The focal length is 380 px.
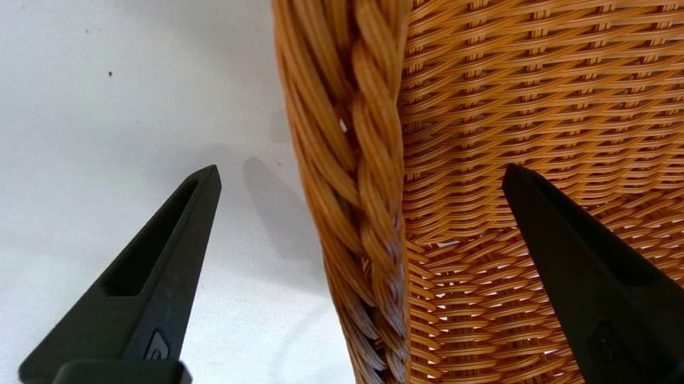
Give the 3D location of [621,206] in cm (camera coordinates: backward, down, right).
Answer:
(-19.1, 0.7, 14.2)

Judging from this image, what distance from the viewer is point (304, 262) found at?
200mm

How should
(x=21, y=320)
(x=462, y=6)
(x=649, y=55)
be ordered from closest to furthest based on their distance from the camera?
(x=462, y=6), (x=649, y=55), (x=21, y=320)

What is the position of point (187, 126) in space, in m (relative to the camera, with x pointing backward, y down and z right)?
(-0.143, -0.025, -0.059)

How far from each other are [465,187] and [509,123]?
0.110 ft

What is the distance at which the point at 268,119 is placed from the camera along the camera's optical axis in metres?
0.148

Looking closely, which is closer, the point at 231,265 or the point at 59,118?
the point at 59,118

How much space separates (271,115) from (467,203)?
0.099 metres

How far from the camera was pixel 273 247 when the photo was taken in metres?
0.190

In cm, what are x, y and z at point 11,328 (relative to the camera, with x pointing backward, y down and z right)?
(-18.4, 6.8, -16.4)

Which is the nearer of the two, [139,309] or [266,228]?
[139,309]

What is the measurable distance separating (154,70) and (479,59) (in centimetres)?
11.6

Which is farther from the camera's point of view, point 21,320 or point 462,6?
point 21,320

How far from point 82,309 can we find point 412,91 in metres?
0.120

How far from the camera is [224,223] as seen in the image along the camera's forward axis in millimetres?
174

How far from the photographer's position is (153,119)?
138 millimetres

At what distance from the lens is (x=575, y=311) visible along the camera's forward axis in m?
0.087

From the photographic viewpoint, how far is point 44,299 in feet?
0.582

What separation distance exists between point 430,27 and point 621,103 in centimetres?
9.8

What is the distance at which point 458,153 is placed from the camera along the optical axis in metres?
0.163

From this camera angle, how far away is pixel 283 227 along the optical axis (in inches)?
7.20

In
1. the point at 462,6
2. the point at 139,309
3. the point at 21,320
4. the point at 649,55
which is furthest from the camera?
the point at 21,320

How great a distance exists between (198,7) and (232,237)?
0.331ft
